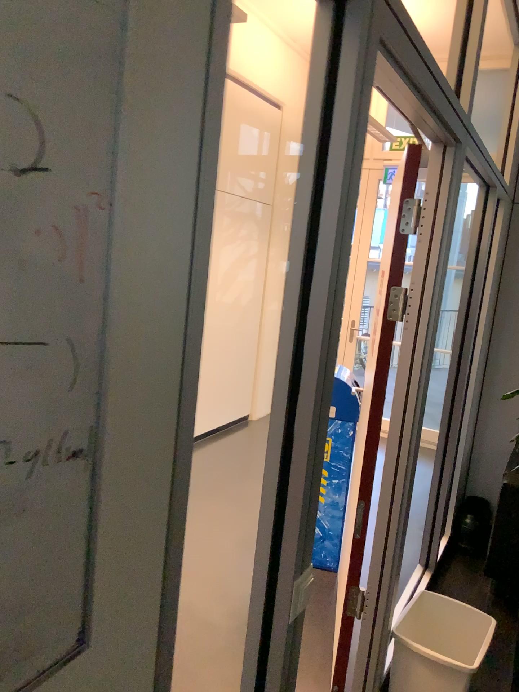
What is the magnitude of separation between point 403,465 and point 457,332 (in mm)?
1178

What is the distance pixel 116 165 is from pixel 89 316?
0.13 m

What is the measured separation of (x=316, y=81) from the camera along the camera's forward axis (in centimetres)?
103

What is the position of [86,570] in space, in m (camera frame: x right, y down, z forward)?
(-0.16, 0.22, 0.54)

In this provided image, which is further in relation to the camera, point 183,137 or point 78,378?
point 183,137

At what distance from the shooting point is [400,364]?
6.57ft

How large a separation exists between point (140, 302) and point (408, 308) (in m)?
1.54

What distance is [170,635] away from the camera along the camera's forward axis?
0.74m

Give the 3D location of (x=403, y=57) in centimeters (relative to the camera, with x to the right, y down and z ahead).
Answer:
(31, -61, 124)

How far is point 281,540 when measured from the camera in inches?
44.1

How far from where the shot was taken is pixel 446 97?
165 centimetres

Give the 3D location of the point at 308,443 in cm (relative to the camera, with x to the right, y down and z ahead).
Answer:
(9, 20, 109)

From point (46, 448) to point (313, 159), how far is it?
759 mm

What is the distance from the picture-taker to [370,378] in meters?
2.08

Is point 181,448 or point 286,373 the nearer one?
point 181,448

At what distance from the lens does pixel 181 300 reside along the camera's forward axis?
0.63m

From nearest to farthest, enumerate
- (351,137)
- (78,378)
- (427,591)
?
(78,378), (351,137), (427,591)

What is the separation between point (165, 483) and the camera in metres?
0.66

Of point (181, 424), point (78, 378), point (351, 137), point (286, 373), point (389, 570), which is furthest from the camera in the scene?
point (389, 570)

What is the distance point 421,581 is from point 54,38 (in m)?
2.87

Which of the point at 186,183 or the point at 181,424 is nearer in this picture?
the point at 186,183

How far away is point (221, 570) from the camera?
318cm

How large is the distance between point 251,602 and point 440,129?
136 cm
